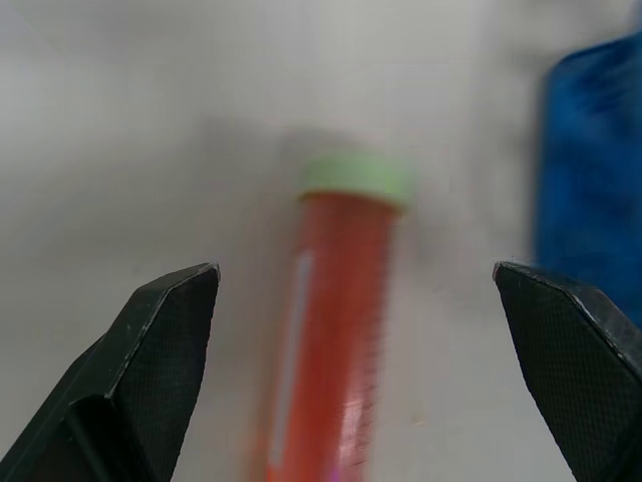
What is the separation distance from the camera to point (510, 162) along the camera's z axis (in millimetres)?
146

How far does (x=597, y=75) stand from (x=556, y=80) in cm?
1.4

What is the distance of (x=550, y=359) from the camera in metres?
0.077

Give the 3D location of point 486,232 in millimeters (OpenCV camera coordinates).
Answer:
(58, -4, 137)

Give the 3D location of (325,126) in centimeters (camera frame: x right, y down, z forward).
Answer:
(0.2, -4.0, 13.2)

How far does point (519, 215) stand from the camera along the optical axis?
0.466 ft

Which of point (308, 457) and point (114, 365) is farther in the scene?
point (308, 457)

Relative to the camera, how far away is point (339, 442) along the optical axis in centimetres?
10.5

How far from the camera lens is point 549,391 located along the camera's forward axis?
0.077 metres

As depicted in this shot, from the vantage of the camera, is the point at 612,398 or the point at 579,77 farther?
the point at 579,77

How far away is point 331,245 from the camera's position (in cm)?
11.1

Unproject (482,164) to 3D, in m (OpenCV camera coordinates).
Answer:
(0.059, -0.029, 0.143)

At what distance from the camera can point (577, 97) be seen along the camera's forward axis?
143mm

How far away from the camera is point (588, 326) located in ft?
0.215

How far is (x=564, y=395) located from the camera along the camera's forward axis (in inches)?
2.85

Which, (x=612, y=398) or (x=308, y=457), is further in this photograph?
(x=308, y=457)

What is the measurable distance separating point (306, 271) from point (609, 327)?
0.070m

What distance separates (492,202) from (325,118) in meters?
0.066

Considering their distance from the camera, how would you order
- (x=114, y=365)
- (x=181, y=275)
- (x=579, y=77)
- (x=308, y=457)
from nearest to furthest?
1. (x=114, y=365)
2. (x=181, y=275)
3. (x=308, y=457)
4. (x=579, y=77)

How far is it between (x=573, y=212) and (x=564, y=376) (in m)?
0.085

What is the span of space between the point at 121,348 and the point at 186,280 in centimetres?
2.1

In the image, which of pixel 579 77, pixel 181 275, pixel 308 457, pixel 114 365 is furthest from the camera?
pixel 579 77
